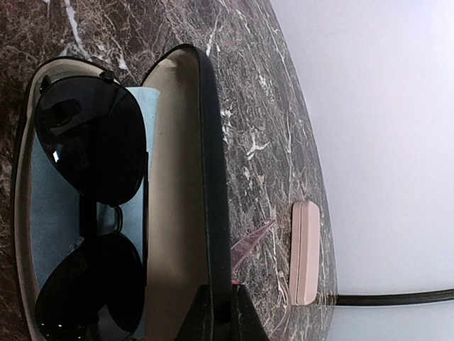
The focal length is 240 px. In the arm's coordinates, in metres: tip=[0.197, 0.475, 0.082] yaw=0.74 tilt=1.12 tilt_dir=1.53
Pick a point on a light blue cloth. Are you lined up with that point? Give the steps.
Light blue cloth: at (54, 217)
Where the gripper would land if it went straight down: (128, 273)
Offset right in the picture: about -0.052 m
Offset up in the picture: about 0.030 m
Picture right, in the arm's axes = (cos(yaw), sin(yaw)) = (cos(0.74), sin(0.74)) = (0.738, 0.674)
Picture up, in the arm's axes = (-sin(yaw), cos(yaw)) = (-0.674, 0.738)
Move = offset right * picture right + offset up * picture up = -0.052 * (0.738, 0.674) + 0.030 * (-0.674, 0.738) = (-0.059, -0.013) m
Goal = tip + move = (0.197, 0.475) + (-0.059, -0.013) = (0.138, 0.462) m
Length of the move = sqrt((-0.059)^2 + (-0.013)^2) = 0.060 m
Lined up (within 0.02 m)? 0.060 >= 0.02, so no
